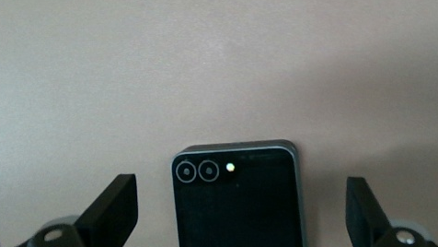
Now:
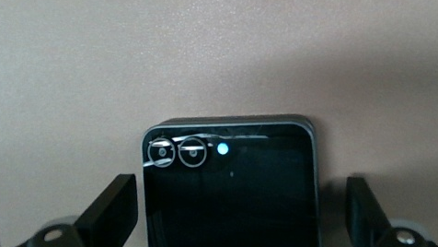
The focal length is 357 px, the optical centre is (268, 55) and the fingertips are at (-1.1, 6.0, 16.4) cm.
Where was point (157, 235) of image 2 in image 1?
[186, 243]
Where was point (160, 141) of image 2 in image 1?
[185, 163]
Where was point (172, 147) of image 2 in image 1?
[194, 168]
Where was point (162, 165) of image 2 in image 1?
[187, 181]
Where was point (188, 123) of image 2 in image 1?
[204, 149]
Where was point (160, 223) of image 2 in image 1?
[187, 231]
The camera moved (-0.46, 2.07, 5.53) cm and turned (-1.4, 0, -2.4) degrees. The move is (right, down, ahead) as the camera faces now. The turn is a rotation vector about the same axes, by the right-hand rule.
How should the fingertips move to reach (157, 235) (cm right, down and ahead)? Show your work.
Same point in image 1: (186, 243)
Lens distortion: small
Without the rotation = (186, 243) rotated by (1.4, 0, 2.4) degrees = (179, 228)
Parallax in x = 179 − 157 = 22 px
Pixels from centre = 179 − 268 = -89 px
Depth = (focal length × move right − pixels from centre × move ahead) / parallax = (357 × (-0.46) − (-89) × 5.53) / 22 = (-164.22 − (-492.17)) / 22 = 327.95 / 22 = 14.9 cm
Right of the camera = (x − centre x) × depth / focal length = (157 − 268) × 14.9 / 357 = -4.6 cm
Down from the camera = (y − centre y) × depth / focal length = (235 − 55) × 14.9 / 357 = 7.5 cm
From the fingertips = (right, down, depth) − fingertips = (-4.6, 7.5, 14.9) − (-1.1, 6.0, 16.4) = (-3.5, 1.5, -1.5) cm
Between the fingers? maybe
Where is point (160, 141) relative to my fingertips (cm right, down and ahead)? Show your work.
Same point in image 1: (185, 163)
Lens distortion: small
Without the rotation = (185, 163) rotated by (1.4, 0, 2.4) degrees = (181, 150)
Parallax in x = 181 − 160 = 21 px
Pixels from centre = 181 − 268 = -87 px
Depth = (focal length × move right − pixels from centre × move ahead) / parallax = (357 × (-0.46) − (-87) × 5.53) / 21 = (-164.22 − (-481.11)) / 21 = 316.89 / 21 = 15.1 cm
Right of the camera = (x − centre x) × depth / focal length = (160 − 268) × 15.1 / 357 = -4.6 cm
Down from the camera = (y − centre y) × depth / focal length = (141 − 55) × 15.1 / 357 = 3.6 cm
From the fingertips = (right, down, depth) − fingertips = (-4.6, 3.6, 15.1) − (-1.1, 6.0, 16.4) = (-3.5, -2.4, -1.3) cm
Between the fingers? no
